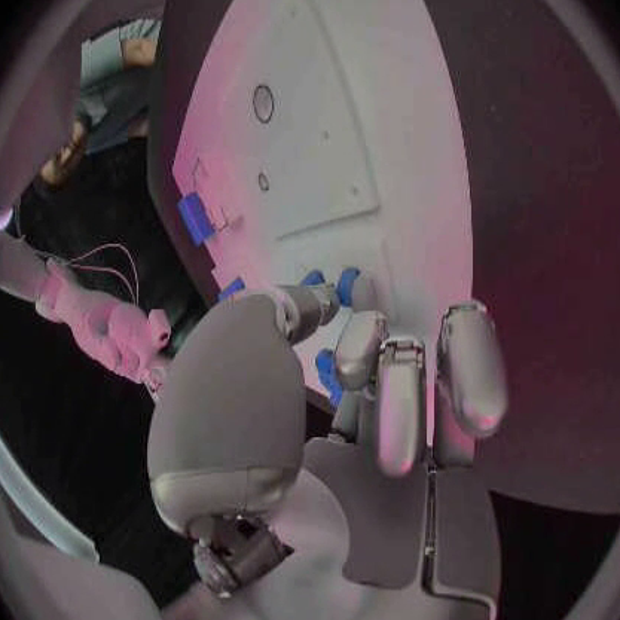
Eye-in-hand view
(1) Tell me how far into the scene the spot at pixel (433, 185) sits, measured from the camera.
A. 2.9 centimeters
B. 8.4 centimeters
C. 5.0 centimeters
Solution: B
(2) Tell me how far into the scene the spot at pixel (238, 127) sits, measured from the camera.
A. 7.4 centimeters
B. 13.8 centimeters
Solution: B
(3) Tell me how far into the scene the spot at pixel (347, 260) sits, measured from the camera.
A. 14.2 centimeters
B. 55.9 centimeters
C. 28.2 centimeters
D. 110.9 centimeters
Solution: A
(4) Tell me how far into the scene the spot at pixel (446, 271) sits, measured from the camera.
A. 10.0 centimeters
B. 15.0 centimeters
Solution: A
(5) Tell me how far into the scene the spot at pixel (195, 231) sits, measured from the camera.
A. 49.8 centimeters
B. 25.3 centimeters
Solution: B
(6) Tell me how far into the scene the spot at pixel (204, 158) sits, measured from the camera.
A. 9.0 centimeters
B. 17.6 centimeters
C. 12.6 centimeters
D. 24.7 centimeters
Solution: B
